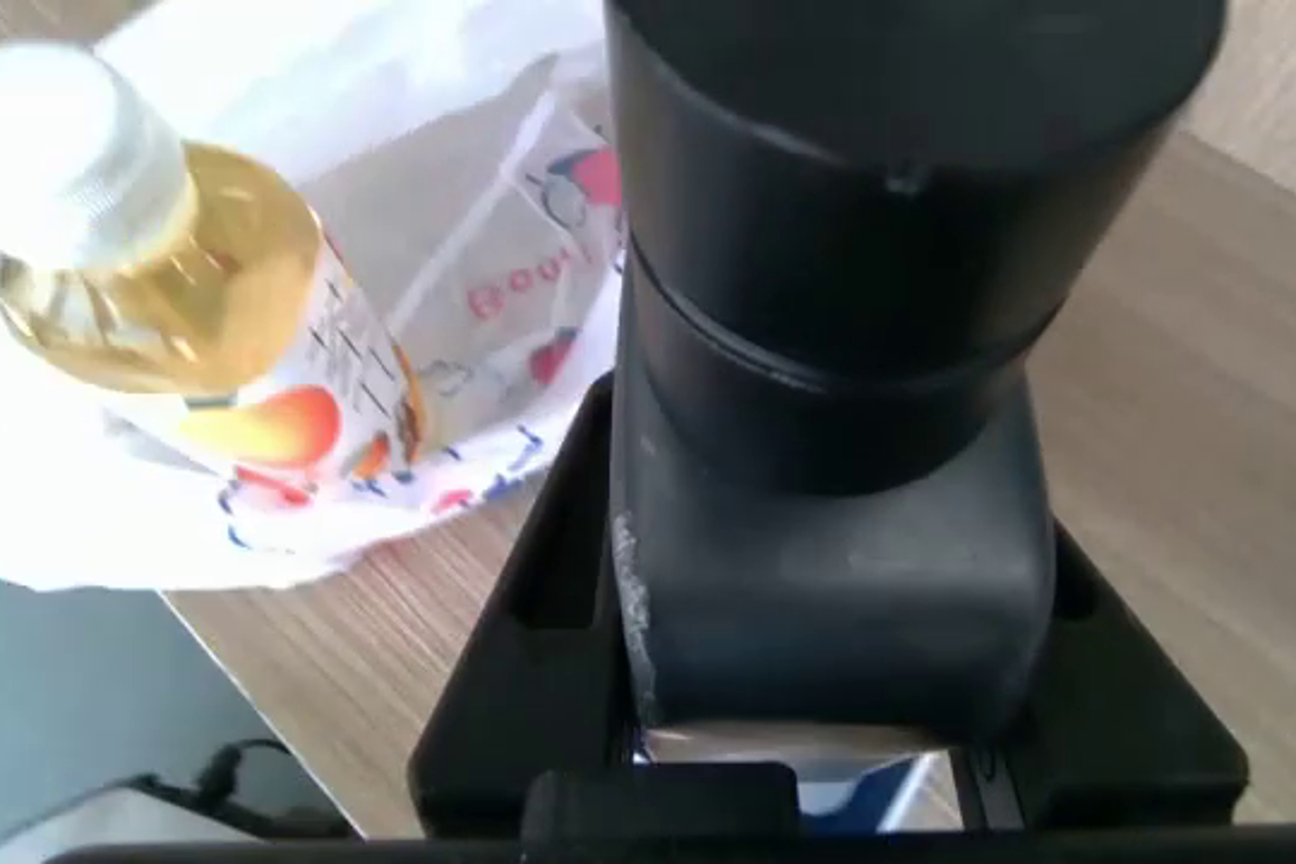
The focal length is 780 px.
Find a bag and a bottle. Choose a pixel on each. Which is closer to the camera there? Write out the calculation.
Bag: pixel (418, 106), depth ≈ 32.5 cm
Bottle: pixel (178, 291), depth ≈ 17.1 cm
Depths: 17.1 < 32.5
Closer: bottle
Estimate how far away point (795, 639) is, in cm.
7.0
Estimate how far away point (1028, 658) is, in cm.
7.1
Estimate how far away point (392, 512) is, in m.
0.236
